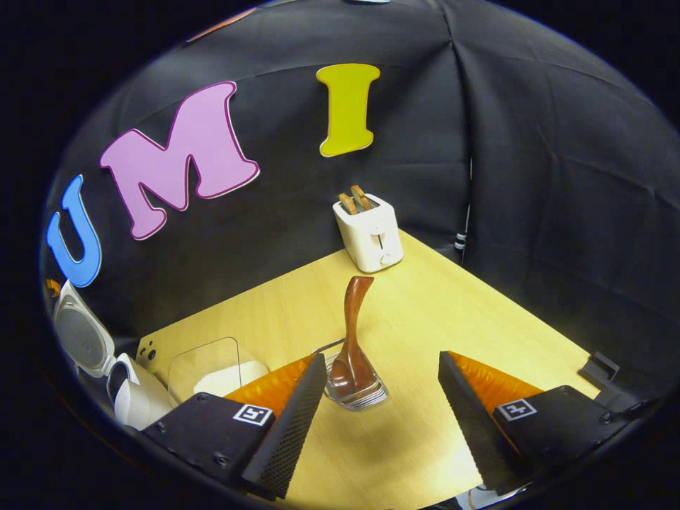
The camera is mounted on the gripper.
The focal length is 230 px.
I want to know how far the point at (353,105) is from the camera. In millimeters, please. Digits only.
456

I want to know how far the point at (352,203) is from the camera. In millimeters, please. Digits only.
567

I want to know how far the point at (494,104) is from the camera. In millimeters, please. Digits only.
389

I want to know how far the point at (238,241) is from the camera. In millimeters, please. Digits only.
573

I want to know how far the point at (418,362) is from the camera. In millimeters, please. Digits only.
328

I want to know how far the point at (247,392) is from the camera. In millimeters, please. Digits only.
89

